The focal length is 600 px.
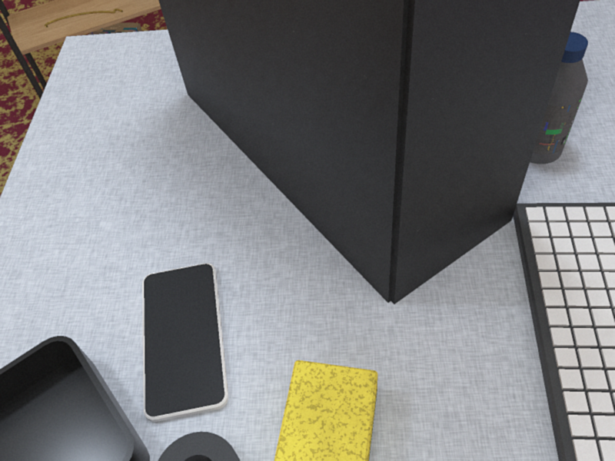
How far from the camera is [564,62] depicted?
21.85 inches

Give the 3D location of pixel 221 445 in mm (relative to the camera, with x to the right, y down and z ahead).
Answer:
(-68, 170, 473)

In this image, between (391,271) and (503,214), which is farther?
(503,214)

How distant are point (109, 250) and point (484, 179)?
38.1cm

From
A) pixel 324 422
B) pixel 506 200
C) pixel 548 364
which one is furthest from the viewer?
pixel 506 200

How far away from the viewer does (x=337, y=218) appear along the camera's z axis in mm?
554

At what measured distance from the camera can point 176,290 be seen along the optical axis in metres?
0.577

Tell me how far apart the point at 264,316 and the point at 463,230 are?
20.1 centimetres

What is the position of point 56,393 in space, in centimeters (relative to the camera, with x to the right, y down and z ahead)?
(-22.2, 14.4, 52.9)

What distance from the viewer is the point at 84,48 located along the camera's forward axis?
2.768 ft

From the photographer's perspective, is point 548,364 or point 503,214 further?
point 503,214

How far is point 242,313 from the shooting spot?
56.5 centimetres

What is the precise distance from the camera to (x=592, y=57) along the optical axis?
0.745 meters

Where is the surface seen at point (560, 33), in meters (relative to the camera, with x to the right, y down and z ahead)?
(0.179, -0.139, 0.421)

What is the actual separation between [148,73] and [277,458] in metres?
0.552

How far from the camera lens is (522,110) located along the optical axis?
0.462 metres

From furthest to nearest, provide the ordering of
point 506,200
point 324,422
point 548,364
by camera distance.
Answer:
1. point 506,200
2. point 548,364
3. point 324,422

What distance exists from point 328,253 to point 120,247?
0.219m

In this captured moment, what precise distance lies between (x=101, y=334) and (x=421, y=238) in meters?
0.311

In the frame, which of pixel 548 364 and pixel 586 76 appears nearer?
pixel 548 364

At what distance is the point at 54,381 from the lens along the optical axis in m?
0.536

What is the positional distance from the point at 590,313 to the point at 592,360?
0.152 ft

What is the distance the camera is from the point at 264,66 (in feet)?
1.670
